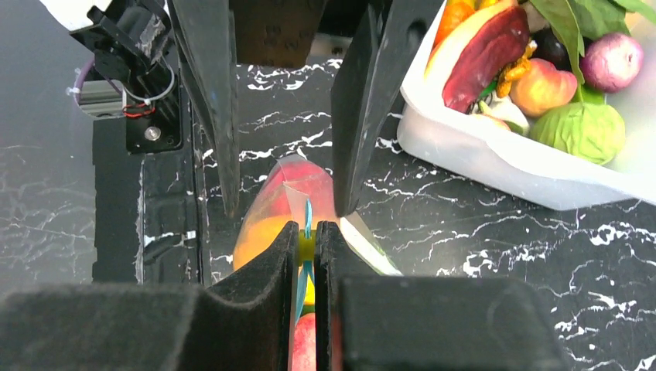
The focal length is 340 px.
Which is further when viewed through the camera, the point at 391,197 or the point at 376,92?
the point at 391,197

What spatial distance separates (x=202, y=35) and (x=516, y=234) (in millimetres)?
459

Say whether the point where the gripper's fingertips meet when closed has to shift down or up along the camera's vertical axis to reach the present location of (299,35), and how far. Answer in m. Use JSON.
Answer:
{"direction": "up", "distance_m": 0.086}

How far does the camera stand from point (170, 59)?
466mm

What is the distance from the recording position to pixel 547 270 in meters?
0.434

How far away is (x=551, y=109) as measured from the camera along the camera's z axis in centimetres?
43.7

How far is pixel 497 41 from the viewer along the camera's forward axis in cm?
42.9

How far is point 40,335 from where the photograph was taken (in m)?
0.030

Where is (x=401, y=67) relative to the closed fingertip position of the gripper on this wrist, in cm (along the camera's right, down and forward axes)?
(3.6, -6.4, -2.1)

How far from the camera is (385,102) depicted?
0.436ft

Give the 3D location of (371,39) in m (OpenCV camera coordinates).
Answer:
(0.016, -0.055, 0.124)

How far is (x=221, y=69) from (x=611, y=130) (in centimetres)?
45.3

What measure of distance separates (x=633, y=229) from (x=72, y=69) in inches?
32.03

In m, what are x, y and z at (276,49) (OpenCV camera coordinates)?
(-0.024, -0.065, 0.156)

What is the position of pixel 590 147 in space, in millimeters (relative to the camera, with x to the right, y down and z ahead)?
(308, -49, 390)

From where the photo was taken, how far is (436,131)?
0.366m

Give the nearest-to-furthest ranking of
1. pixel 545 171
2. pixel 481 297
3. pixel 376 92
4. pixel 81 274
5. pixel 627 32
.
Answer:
pixel 481 297, pixel 376 92, pixel 545 171, pixel 81 274, pixel 627 32

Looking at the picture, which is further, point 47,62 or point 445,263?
point 47,62

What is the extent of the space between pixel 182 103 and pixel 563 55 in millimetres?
528

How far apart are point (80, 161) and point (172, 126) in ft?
0.399

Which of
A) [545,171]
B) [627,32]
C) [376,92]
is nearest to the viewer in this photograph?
[376,92]

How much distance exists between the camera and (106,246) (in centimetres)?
39.4

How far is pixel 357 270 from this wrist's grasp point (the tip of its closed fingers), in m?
0.063

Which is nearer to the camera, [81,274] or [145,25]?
[145,25]

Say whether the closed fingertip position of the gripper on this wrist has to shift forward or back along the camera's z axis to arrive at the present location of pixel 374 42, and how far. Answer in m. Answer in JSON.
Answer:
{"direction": "back", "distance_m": 0.026}

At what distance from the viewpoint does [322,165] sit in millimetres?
449

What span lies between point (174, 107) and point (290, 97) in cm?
15.6
